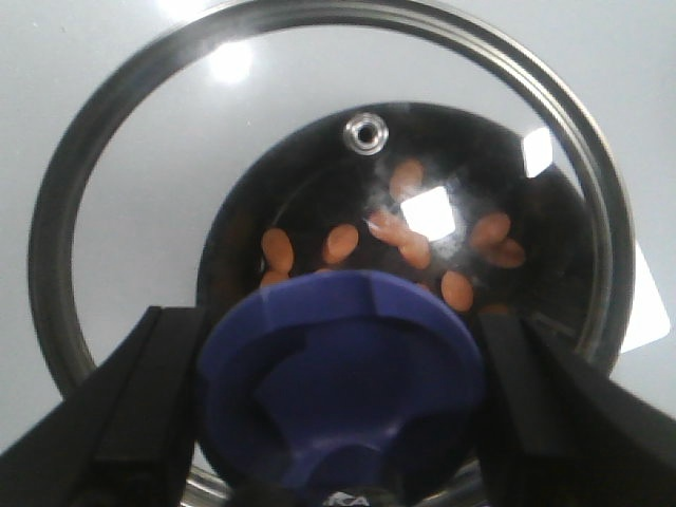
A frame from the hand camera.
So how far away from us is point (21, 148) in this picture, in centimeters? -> 31.0
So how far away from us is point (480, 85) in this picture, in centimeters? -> 29.3
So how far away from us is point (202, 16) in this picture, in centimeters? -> 14.0
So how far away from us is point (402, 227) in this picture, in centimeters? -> 29.4
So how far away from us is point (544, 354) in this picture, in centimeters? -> 9.7
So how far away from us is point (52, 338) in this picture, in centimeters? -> 14.9
